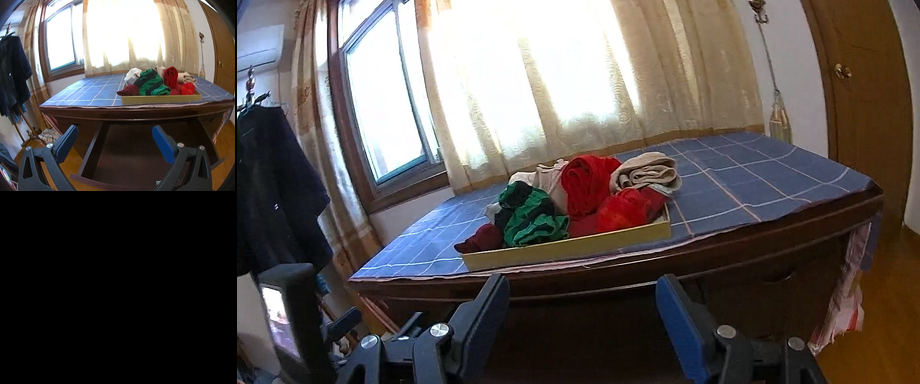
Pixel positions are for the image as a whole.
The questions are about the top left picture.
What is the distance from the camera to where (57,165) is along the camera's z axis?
4.1cm

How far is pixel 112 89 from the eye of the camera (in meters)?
0.439

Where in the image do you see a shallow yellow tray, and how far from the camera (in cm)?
(161, 99), 25.3 cm

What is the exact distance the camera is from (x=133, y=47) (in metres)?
0.658

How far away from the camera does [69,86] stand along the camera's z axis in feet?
2.123

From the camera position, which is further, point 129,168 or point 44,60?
point 44,60

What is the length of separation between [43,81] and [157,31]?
1.542 m

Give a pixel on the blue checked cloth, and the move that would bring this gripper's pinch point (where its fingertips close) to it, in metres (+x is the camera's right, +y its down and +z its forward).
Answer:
(91, 91), offset (-0.125, -0.083, 0.330)

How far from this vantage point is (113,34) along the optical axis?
2.042 ft

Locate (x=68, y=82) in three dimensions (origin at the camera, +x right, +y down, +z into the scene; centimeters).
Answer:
(-57.5, -22.3, 98.8)

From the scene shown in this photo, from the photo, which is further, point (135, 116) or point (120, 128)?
point (120, 128)

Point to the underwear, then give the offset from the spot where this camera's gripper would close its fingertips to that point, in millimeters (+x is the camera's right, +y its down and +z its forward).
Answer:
[153,83], offset (130, -92, 156)

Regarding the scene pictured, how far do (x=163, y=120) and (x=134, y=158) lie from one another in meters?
0.247

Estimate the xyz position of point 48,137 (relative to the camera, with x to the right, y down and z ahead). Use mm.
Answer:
(-810, 452, 811)

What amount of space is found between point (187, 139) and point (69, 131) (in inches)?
16.65

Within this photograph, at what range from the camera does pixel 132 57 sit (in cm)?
70.8

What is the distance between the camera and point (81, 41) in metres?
0.689

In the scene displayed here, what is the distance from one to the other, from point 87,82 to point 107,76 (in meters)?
0.190

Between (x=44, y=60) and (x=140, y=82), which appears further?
(x=44, y=60)

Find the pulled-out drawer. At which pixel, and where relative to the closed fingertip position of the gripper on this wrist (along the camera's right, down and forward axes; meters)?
(132, 158), offset (0.060, 0.166, 0.130)

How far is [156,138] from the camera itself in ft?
0.313
